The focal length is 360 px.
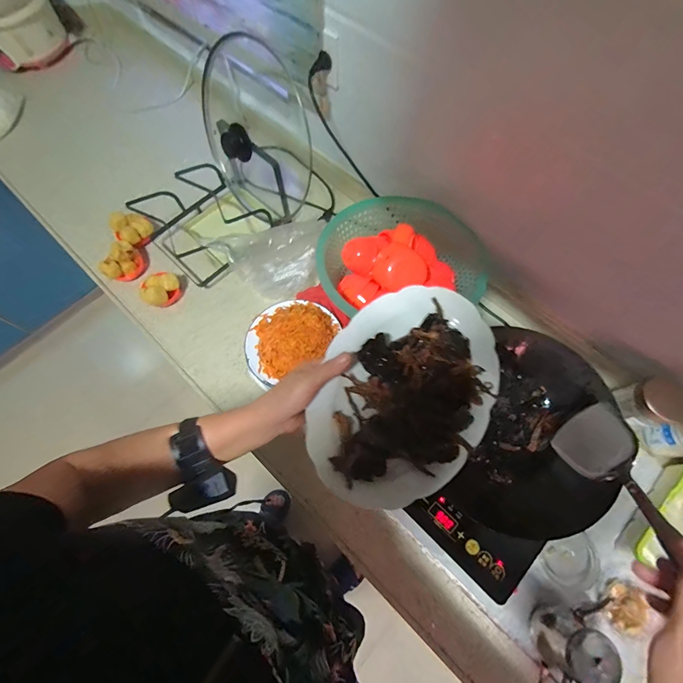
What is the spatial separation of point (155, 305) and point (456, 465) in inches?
26.95

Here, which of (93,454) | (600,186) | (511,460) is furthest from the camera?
(600,186)

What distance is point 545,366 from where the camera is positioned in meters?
0.607

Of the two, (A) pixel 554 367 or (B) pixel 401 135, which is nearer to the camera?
(A) pixel 554 367

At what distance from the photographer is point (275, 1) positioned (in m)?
0.639

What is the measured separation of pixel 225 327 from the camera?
776 millimetres

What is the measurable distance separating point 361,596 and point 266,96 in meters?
1.599

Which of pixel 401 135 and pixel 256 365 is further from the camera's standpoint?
pixel 401 135

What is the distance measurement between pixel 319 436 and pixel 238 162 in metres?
0.762

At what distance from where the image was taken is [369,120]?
76.9 centimetres

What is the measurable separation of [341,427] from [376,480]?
7.3cm

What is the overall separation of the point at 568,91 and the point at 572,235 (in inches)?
10.65

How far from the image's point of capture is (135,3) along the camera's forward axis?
1011 mm

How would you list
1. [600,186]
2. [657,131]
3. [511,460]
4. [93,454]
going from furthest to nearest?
[600,186]
[657,131]
[511,460]
[93,454]

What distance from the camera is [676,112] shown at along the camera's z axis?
625 millimetres

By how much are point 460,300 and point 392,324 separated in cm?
10.0

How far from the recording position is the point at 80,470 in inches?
14.49

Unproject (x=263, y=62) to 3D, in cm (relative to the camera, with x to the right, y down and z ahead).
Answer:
(-15.3, -54.7, 71.1)

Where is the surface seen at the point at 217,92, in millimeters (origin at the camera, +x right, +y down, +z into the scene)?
(-273, -548, 796)

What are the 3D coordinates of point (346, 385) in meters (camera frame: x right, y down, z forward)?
(0.006, 0.057, 0.454)

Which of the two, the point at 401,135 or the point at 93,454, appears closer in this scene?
the point at 93,454

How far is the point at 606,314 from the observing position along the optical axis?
2.562 feet

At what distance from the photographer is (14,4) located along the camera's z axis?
962 mm
